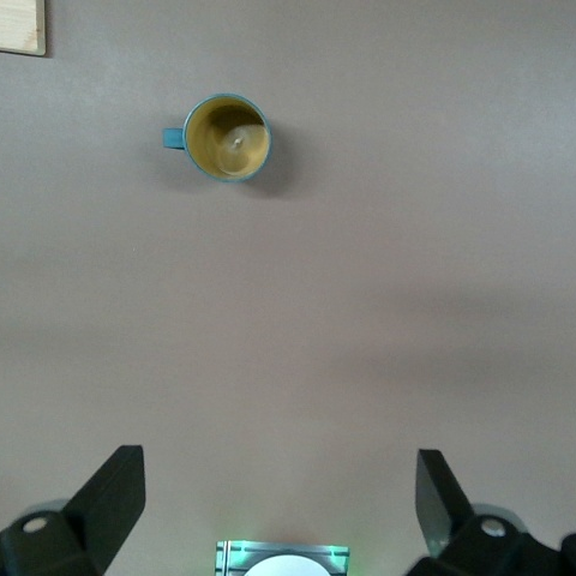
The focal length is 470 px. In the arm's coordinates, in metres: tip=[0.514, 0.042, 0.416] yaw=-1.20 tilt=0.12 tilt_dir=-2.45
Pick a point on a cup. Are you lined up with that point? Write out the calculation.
Cup: pixel (225, 137)
Spot straight below the gripper: (289, 261)
Gap right in the picture ≈ -0.071 m
Gap up in the picture ≈ 0.146 m
Picture right, in the arm's axes = (cos(yaw), sin(yaw)) = (cos(-1.20), sin(-1.20)) = (0.362, -0.932)
Picture up, in the arm's axes = (-sin(yaw), cos(yaw)) = (0.932, 0.362)
Move = gap right × picture right + gap up × picture up = -0.071 × (0.362, -0.932) + 0.146 × (0.932, 0.362) = (0.110, 0.119) m
Goal = tip + move = (0.514, 0.042) + (0.110, 0.119) = (0.624, 0.161) m
Distance to move = √(0.110² + 0.119²) = 0.162 m
Lined up (within 0.02 m)? 0.162 ≥ 0.02, so no
